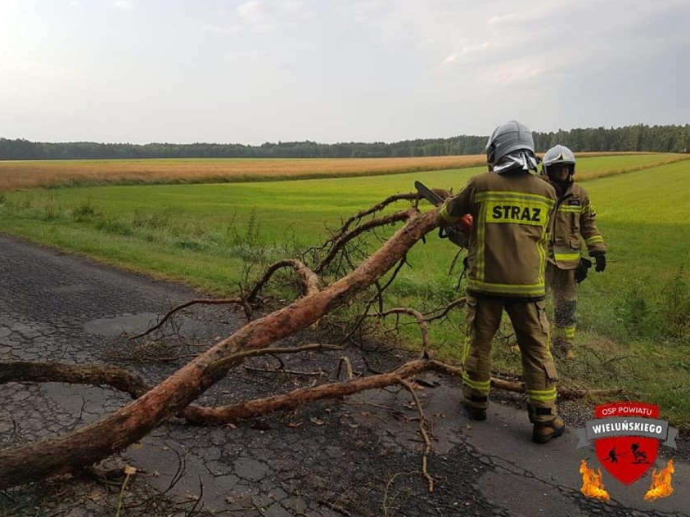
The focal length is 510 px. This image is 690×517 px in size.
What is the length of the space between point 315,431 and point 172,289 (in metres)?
4.38

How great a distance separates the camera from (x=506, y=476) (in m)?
2.90

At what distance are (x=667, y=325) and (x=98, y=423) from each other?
581 centimetres

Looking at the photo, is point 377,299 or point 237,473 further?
point 377,299

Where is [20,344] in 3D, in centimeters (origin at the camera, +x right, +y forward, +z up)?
(-300, 471, -80)

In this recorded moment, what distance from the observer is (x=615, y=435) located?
3.04 metres

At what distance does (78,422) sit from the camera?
3356 millimetres

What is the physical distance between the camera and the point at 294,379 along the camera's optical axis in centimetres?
420

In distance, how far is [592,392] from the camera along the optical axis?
3.87 metres

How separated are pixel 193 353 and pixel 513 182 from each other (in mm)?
3079

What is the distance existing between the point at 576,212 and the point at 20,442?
15.9 feet

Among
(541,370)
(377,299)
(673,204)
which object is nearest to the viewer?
(541,370)

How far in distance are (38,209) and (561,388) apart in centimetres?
1651

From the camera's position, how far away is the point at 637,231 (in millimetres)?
16399

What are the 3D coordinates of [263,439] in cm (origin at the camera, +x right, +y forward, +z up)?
(-52, 321, -114)

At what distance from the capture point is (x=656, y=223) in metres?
18.2

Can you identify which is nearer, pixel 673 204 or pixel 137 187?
pixel 673 204

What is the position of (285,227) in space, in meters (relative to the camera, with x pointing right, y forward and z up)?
(-1.96, 16.71, 1.01)

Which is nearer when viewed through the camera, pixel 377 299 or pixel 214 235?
pixel 377 299

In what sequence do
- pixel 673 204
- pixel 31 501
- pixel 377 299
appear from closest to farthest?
pixel 31 501 → pixel 377 299 → pixel 673 204

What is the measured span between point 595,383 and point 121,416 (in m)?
3.55

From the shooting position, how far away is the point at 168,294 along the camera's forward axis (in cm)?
683

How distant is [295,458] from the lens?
9.86 ft
